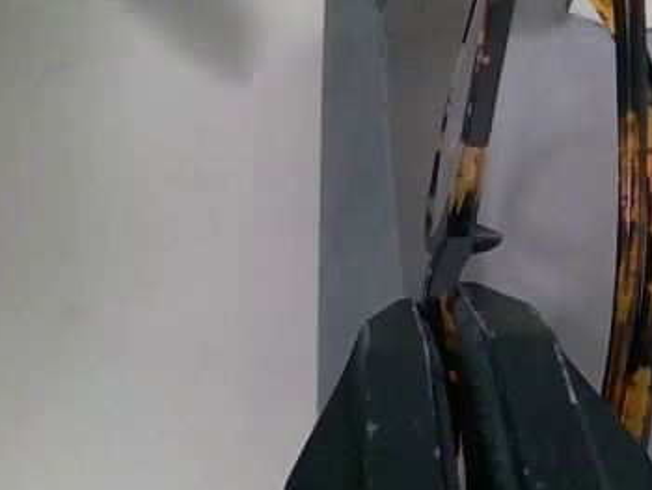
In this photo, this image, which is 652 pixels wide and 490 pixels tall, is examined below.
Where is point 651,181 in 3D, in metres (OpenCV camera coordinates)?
(0.047, -0.009, 0.104)

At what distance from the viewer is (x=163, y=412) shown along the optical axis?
15.0 cm

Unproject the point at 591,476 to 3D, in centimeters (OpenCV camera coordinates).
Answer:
(2.2, 2.0, 6.0)

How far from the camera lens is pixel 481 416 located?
7.0cm

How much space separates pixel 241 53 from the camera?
18.2 centimetres

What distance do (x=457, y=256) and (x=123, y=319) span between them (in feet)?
0.294

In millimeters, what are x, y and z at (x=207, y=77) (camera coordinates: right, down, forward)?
(-28, -40, 181)

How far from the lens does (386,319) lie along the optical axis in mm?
83

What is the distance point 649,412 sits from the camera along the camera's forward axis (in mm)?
101

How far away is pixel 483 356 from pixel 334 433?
0.017 m

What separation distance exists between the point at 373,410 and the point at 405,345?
0.011 metres

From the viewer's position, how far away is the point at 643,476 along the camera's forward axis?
0.062 metres

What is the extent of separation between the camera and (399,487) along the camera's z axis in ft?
0.199

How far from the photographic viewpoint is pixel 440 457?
0.210 feet

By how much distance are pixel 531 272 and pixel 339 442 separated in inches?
3.51

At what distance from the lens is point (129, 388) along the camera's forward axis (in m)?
0.152

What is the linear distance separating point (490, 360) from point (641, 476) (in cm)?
1.8
